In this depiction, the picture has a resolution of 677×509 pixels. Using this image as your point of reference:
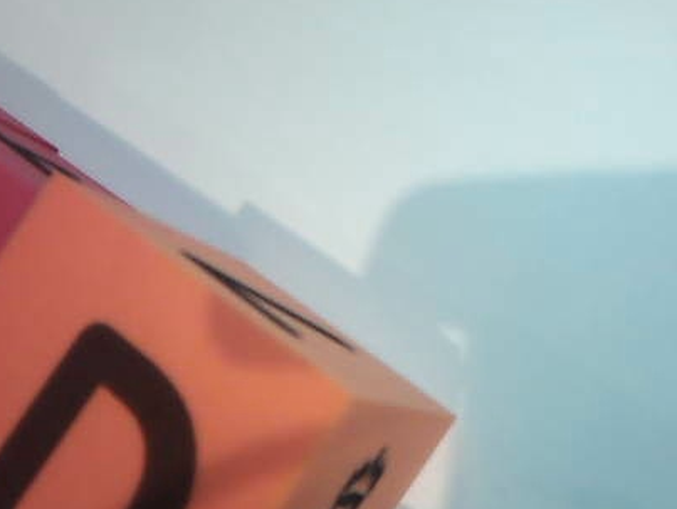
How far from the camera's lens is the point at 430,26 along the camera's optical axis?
0.15 meters

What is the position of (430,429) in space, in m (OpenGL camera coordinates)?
(0.014, -0.027, -0.117)

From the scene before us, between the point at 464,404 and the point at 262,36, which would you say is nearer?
the point at 464,404

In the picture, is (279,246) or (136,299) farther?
(279,246)

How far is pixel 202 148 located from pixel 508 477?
8.7 cm

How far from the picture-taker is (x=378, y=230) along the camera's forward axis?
140mm

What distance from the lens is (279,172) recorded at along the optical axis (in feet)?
0.49

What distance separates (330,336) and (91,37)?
95 millimetres

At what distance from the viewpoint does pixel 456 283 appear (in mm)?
132

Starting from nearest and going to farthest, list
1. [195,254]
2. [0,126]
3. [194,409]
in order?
[194,409] < [195,254] < [0,126]

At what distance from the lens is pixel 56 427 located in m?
0.09

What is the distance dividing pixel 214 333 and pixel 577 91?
0.265 ft

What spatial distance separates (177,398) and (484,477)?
0.06 metres

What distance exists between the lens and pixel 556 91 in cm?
13.4

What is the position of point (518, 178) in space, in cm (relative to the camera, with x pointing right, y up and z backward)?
(3.1, 1.3, -13.3)

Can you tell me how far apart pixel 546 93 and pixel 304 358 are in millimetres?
76

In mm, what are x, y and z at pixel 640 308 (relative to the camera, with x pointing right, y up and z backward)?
(49, -9, -121)

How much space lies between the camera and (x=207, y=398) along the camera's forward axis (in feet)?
0.28

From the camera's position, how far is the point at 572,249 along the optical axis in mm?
127

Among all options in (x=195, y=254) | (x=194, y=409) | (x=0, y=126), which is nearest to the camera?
(x=194, y=409)

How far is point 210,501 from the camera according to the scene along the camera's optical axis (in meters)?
0.08

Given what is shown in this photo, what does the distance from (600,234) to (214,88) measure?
0.08 meters

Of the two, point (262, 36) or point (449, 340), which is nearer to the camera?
point (449, 340)
